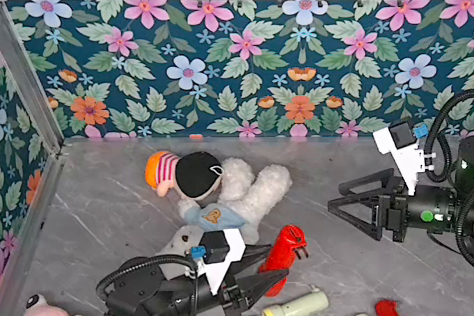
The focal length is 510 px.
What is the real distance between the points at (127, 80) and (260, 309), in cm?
58.0
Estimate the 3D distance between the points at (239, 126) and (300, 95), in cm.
17.1
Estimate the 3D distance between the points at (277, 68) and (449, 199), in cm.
58.9
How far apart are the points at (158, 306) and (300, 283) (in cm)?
42.1
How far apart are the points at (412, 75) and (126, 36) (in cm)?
61.9
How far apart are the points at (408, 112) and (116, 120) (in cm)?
69.4
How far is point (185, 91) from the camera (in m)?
1.15
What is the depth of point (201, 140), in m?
1.25
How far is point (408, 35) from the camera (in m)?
1.05
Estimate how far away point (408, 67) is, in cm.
110.7
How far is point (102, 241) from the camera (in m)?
1.05
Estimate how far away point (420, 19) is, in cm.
102.2
